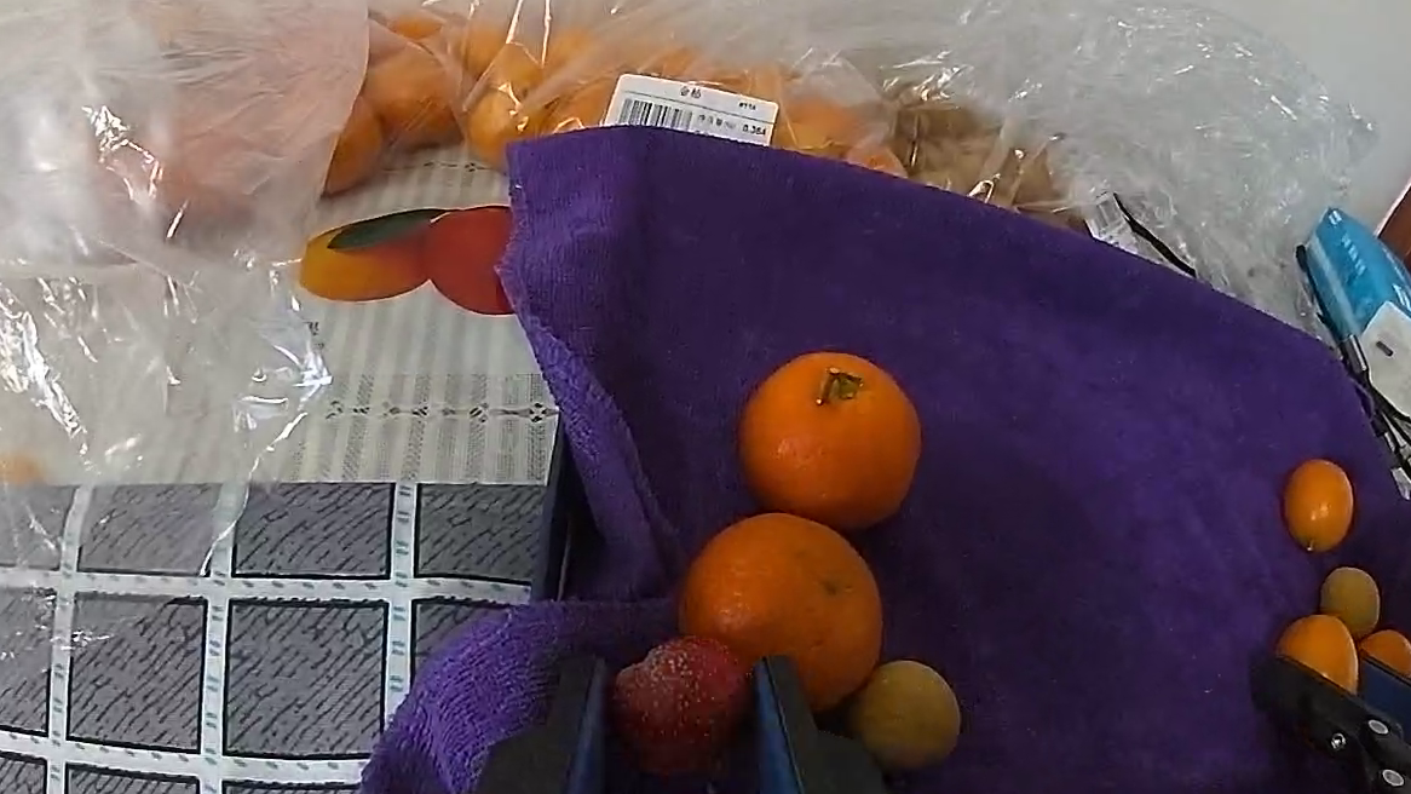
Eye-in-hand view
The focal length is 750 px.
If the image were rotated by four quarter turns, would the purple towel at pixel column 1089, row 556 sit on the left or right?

right

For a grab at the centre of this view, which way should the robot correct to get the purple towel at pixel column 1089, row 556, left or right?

right

